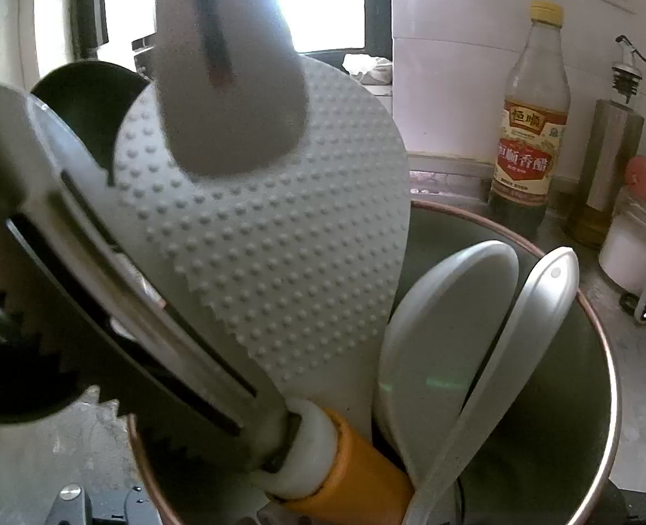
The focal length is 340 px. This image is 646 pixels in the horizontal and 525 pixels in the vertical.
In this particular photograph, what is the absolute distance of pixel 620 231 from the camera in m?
0.225

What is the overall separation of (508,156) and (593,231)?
0.431ft

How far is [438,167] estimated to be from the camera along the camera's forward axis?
0.367 meters

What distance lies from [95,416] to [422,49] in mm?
445

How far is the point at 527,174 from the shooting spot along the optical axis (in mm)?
274

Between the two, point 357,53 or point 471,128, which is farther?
point 357,53

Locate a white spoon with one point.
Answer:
[446,334]

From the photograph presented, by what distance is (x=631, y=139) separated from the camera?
215 mm

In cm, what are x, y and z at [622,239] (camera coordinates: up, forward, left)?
(3.3, 22.3, -27.2)

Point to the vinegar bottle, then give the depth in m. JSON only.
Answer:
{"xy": [533, 112], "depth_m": 0.241}

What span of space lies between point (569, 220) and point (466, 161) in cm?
14.0

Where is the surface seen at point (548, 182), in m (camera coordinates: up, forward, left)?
(0.086, 0.274, -0.215)

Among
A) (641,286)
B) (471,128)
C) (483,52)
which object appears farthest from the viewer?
(471,128)

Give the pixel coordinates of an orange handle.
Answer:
(365, 487)

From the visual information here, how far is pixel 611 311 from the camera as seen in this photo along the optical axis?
0.709ft

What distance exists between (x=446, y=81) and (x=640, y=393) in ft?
1.140

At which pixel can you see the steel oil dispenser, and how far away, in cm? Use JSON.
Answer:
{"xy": [607, 158], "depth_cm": 24.3}

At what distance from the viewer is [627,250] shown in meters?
0.218

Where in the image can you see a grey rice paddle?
(278, 212)

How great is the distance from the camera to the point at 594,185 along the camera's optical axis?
26.8 cm

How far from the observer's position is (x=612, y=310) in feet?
0.712

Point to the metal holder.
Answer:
(558,459)

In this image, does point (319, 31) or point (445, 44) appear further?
point (319, 31)
